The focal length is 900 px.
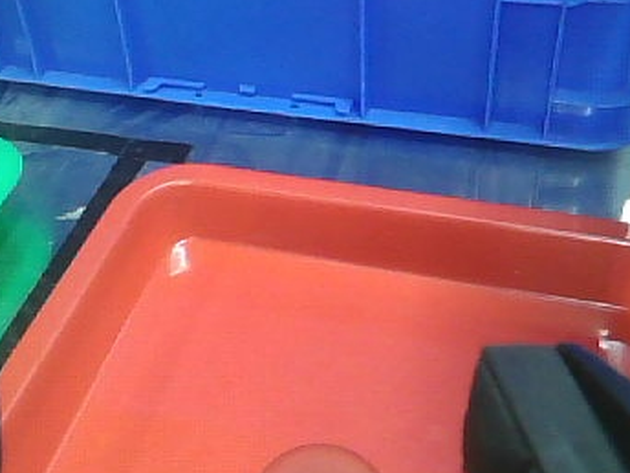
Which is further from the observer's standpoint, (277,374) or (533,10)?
(533,10)

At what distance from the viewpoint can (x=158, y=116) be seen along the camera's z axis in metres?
0.515

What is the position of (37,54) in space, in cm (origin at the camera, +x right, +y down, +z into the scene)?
(-16.6, -10.9, 52.6)

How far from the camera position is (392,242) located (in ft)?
1.334

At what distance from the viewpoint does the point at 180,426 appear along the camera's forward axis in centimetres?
35.6

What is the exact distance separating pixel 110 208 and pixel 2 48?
7.20 inches

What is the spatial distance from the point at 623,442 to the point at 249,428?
270mm

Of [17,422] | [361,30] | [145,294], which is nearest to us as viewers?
[17,422]

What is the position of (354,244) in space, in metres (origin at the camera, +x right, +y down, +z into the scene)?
(0.018, 0.004, 0.412)

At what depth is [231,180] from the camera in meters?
0.419

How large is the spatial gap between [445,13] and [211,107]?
150mm

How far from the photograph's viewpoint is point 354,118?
1.599ft

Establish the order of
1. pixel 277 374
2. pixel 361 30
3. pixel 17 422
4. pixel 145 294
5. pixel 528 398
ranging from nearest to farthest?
1. pixel 528 398
2. pixel 17 422
3. pixel 277 374
4. pixel 145 294
5. pixel 361 30

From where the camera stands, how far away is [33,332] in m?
0.357

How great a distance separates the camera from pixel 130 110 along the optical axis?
522mm

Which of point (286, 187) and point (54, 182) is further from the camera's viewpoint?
point (54, 182)

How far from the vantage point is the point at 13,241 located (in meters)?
0.443

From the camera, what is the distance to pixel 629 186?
0.449m

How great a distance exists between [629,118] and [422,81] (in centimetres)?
10.0

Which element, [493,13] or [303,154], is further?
[303,154]

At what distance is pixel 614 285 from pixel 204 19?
0.803ft

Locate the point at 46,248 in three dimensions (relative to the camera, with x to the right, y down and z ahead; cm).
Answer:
(-13.2, 0.6, 43.8)

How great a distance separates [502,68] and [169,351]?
0.213 metres
